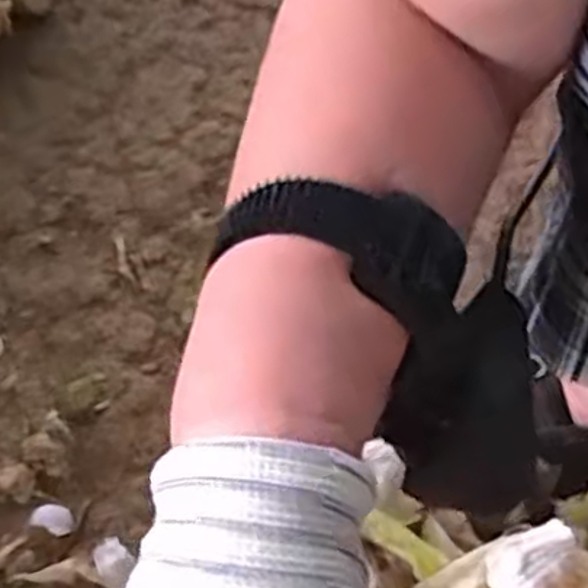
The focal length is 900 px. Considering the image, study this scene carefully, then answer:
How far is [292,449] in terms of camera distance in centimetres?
19.3

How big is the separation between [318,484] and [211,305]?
6.0cm

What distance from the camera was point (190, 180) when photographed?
622mm

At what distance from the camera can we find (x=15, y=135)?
62.7 cm

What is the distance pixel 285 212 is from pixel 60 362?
0.325 meters

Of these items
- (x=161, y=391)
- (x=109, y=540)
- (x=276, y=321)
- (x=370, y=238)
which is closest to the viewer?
(x=276, y=321)

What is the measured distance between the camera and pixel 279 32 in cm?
29.9

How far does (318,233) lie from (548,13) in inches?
3.83

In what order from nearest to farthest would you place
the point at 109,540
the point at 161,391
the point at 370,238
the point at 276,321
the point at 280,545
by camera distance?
the point at 280,545 < the point at 276,321 < the point at 370,238 < the point at 109,540 < the point at 161,391

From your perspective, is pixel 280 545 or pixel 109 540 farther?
pixel 109 540

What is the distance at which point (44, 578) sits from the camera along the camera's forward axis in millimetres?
446

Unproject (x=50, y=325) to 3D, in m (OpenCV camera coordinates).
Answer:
(-0.150, 0.019, 0.541)

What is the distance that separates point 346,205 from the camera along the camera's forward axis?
242 mm

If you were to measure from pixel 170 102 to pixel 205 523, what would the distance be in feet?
1.673

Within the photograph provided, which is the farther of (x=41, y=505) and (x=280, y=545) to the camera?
(x=41, y=505)

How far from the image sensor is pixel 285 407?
202mm

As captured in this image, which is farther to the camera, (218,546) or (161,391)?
(161,391)

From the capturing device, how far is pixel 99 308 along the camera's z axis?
556 mm

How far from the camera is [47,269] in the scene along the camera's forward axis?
56.4cm

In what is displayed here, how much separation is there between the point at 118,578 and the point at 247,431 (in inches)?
11.33

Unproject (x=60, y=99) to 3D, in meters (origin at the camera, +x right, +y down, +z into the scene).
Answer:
(-0.170, -0.140, 0.651)

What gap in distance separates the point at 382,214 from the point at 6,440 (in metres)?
0.331

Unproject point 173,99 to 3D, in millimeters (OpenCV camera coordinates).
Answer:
(-88, -139, 658)
